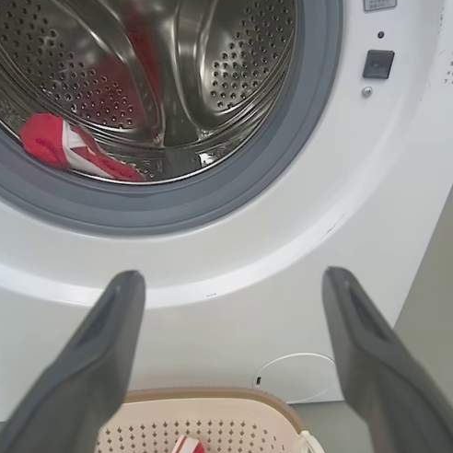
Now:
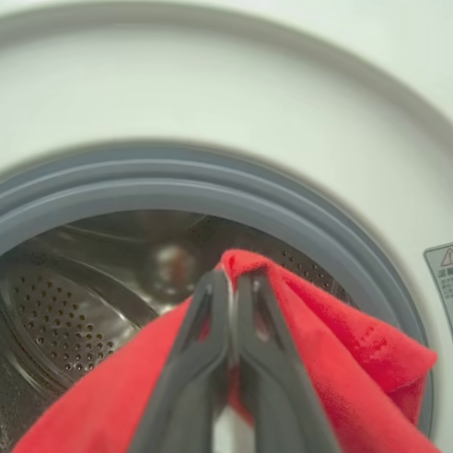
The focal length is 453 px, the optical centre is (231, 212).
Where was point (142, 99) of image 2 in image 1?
out of view
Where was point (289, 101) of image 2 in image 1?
out of view
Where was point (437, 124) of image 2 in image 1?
out of view
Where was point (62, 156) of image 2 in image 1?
out of view
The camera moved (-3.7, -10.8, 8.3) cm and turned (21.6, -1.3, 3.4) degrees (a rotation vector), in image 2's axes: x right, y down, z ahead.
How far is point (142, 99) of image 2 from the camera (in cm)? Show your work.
Same point in image 1: out of view, so can't triangulate
Estimated depth: about 19.7 cm
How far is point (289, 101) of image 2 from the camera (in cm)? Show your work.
Same point in image 1: out of view, so can't triangulate
Estimated depth: about 20.6 cm
